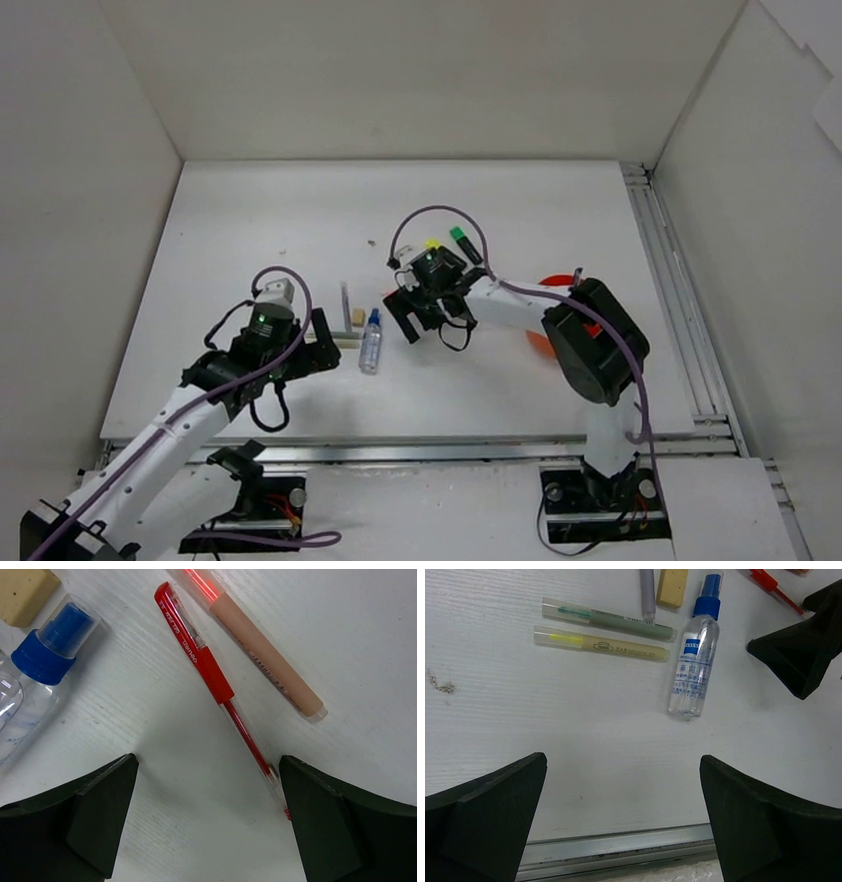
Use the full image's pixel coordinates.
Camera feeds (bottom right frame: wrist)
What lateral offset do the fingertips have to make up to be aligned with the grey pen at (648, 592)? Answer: Right by 0.8 inches.
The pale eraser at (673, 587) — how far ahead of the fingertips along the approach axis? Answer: 6.1 inches.
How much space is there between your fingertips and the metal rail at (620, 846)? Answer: 6.4 inches.
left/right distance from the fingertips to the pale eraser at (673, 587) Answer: Right by 1.6 inches.
